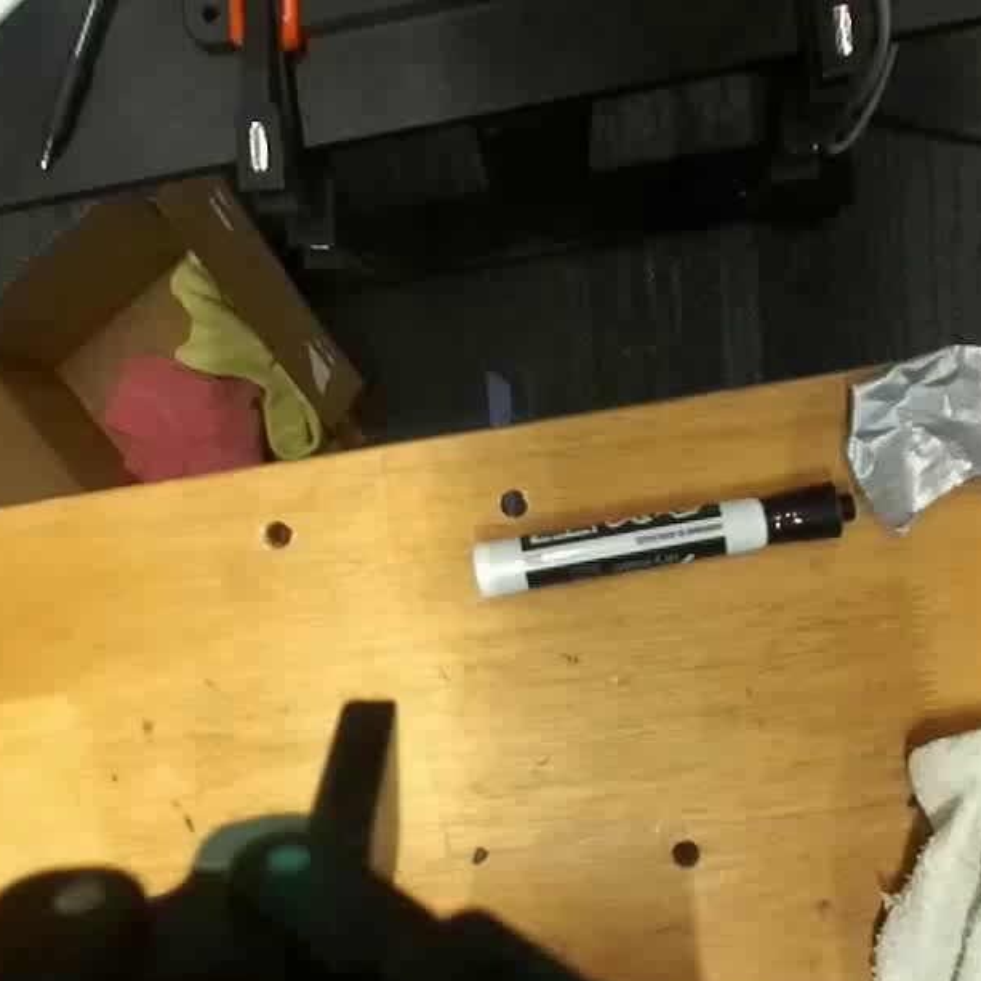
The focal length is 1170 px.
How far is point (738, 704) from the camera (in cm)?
39.0
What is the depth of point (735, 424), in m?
0.378
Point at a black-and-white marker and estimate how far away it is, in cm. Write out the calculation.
Location: (650, 543)
Edge pixels: (474, 572), (854, 507)
Span in pixels = sqrt((854 - 474)^2 + (572 - 507)^2) = 386 px
Actual span ≈ 12.0 cm
Distance = focal length * actual span / span in pixels = 1170 * 12.0 / 386 = 36.4 cm
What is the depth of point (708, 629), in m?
0.387
